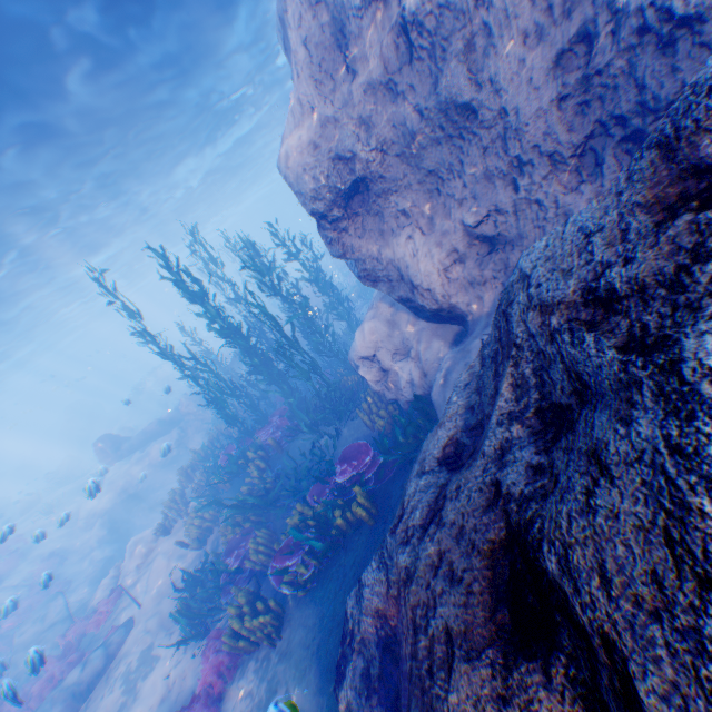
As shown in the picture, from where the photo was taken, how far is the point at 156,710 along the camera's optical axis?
8.00m

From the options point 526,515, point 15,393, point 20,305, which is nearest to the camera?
point 526,515

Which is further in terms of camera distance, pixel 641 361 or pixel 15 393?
pixel 15 393

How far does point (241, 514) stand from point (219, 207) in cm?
4177

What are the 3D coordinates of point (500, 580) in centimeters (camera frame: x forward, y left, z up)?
(227, -92, -143)

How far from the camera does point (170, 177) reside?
2258 cm

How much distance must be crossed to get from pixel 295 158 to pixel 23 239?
16665 mm

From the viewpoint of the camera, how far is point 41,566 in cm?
1980

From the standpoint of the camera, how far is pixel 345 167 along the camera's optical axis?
7.00 m

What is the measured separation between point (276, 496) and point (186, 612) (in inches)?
137

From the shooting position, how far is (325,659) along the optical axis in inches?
218

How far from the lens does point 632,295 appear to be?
2.01 meters

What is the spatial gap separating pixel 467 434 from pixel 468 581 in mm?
1755

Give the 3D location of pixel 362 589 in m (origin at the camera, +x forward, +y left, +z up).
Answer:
(4.88, -0.08, -3.20)

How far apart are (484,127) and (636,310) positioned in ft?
16.3

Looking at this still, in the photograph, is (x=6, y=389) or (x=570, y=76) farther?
(x=6, y=389)

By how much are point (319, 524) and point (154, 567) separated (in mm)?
9090

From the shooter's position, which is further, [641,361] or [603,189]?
[603,189]

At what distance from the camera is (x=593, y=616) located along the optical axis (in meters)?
1.56

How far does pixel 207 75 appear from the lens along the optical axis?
1507 cm

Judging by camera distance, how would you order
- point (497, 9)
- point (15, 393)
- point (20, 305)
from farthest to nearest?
1. point (15, 393)
2. point (20, 305)
3. point (497, 9)

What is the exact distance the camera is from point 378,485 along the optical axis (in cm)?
772

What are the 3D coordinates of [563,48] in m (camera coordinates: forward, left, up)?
(4.47, -2.61, 3.86)
